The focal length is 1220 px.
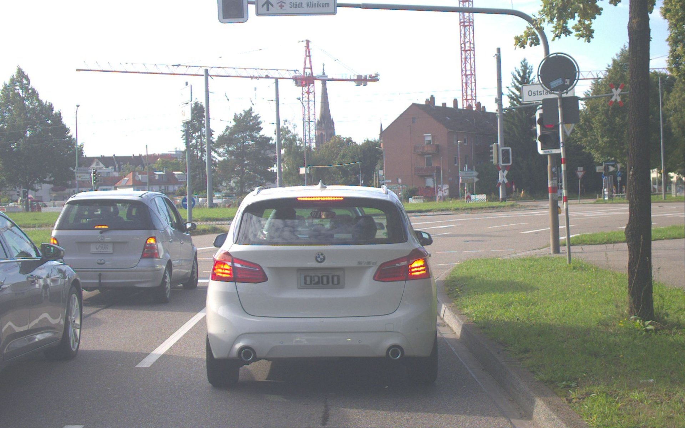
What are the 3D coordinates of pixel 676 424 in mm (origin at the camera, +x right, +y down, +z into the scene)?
(1923, 1219, 6982)

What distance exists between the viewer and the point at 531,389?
8.62 meters

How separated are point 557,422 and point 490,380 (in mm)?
2614

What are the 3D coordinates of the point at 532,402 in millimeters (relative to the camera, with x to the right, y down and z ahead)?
(1316, 1312, 8375)

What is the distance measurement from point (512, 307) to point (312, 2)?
14063 millimetres

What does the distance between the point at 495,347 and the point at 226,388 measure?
2.91 m

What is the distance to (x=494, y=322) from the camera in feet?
41.2

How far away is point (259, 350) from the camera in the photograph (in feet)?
28.8

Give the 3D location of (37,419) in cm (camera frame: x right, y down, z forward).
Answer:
(-206, 142, 832)

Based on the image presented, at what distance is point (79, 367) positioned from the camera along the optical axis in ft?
35.3

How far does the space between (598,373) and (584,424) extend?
1721mm

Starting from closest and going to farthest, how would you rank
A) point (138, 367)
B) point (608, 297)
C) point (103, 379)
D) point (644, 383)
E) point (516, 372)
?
point (644, 383) → point (516, 372) → point (103, 379) → point (138, 367) → point (608, 297)

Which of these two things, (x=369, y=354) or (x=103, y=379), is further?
(x=103, y=379)

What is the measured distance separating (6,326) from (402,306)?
9.27 ft

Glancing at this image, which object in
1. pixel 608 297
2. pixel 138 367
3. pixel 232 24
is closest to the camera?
pixel 138 367

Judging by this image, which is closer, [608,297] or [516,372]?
[516,372]

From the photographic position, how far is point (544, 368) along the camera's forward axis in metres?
9.35

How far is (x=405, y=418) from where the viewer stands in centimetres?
837

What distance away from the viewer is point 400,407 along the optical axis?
868cm

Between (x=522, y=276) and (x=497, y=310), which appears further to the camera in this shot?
(x=522, y=276)

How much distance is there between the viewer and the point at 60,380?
10118 millimetres

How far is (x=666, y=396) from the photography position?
7859mm

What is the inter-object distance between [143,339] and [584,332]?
4.63m
